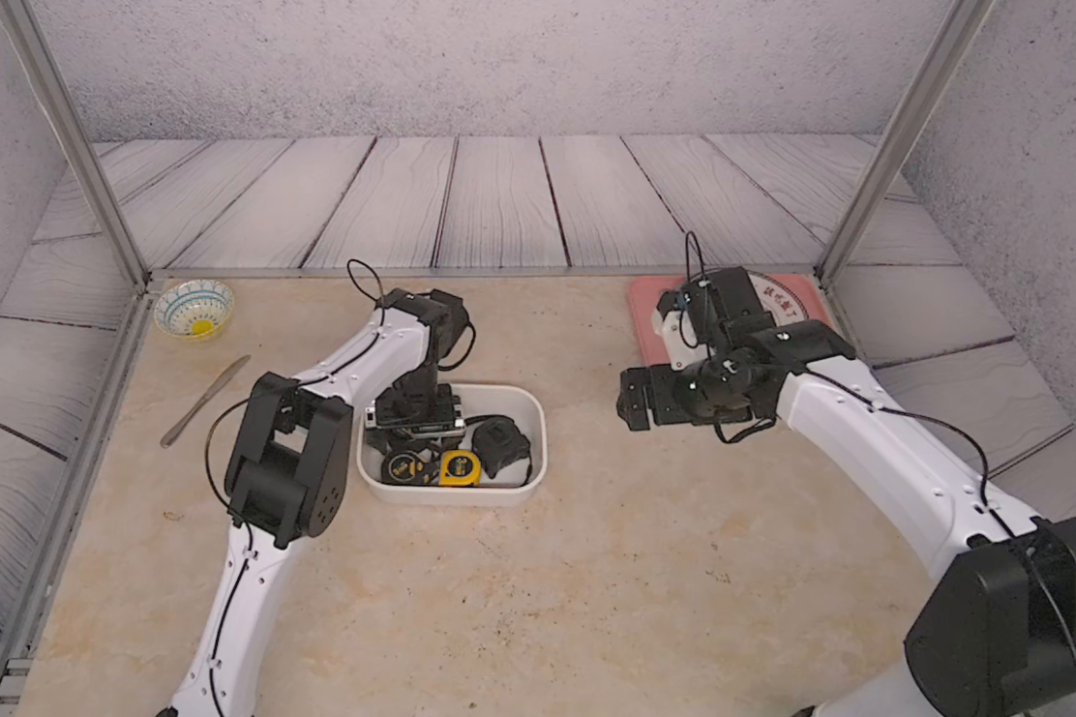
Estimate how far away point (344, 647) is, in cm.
85.1
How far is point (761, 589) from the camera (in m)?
0.886
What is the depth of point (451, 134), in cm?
108.2
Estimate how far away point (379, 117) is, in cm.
106.5
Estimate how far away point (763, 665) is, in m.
0.834
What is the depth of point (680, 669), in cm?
82.8
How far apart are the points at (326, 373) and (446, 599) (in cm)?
37.7
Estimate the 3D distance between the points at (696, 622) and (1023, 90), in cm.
73.6
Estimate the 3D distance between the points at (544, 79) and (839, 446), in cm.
65.7
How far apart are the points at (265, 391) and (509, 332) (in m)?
0.600
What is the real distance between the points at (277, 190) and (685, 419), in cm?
71.6
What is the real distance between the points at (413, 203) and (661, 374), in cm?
54.5
